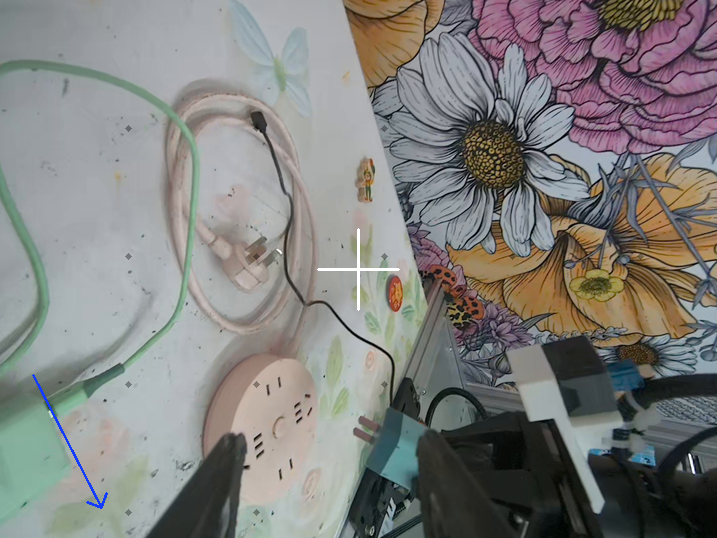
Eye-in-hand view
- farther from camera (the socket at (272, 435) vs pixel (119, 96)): The socket at (272, 435).
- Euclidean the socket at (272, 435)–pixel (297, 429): 2.8 cm.
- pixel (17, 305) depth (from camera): 16.0 cm.
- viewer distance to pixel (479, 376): 79.7 cm.
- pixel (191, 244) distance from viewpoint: 23.3 cm.
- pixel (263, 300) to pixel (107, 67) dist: 18.8 cm.
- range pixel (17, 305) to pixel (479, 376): 79.7 cm.
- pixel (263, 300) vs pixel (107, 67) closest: Pixel (107, 67).
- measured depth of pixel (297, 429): 29.4 cm.
